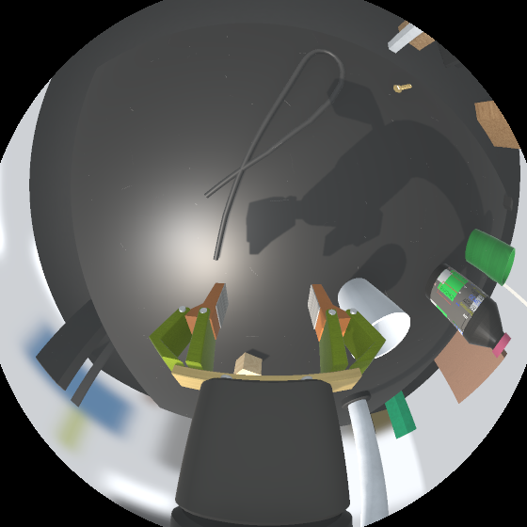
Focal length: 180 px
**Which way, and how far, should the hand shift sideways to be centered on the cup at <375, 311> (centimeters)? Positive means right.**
9.3

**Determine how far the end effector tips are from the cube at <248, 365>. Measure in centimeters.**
16.1

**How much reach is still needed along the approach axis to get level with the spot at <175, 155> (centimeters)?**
5.7

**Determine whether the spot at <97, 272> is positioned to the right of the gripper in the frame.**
No.

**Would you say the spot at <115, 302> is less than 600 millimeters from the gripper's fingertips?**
Yes.

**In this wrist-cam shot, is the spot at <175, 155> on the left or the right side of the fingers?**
left

